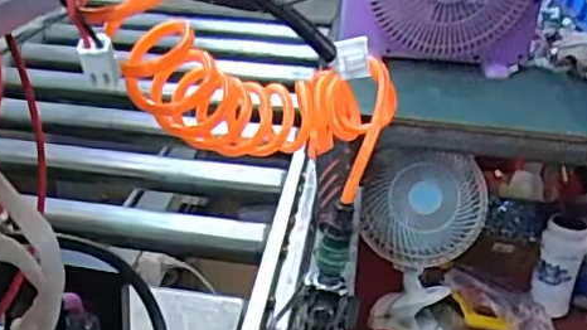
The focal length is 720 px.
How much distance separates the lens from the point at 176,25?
1.523ft

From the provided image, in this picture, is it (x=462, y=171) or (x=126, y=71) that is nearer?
(x=126, y=71)

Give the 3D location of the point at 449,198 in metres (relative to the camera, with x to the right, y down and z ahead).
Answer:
(0.244, 0.055, 1.166)

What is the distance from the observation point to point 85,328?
0.533 m

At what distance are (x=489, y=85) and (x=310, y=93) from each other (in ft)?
2.196

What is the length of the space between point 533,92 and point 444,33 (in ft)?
0.550

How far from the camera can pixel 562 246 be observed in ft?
4.160

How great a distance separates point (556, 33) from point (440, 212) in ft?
1.590

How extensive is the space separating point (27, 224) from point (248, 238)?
531 millimetres

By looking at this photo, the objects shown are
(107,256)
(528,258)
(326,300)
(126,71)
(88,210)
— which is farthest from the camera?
(528,258)

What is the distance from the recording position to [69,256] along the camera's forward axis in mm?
519

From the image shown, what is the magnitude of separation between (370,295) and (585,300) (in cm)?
38.1

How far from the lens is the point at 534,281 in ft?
4.259

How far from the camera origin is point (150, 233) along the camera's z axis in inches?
32.18

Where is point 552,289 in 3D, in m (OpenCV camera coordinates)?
(0.443, 0.217, 1.272)

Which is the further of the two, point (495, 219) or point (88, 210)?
point (495, 219)

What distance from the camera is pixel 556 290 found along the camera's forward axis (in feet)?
4.182

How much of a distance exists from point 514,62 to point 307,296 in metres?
0.783

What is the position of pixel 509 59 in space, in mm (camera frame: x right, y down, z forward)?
(353, -171, 1242)

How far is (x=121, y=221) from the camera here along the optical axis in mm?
814

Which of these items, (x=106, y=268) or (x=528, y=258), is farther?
(x=528, y=258)

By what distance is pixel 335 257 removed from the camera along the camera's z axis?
1.943ft

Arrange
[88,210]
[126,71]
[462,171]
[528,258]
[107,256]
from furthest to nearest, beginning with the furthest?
1. [528,258]
2. [462,171]
3. [88,210]
4. [107,256]
5. [126,71]
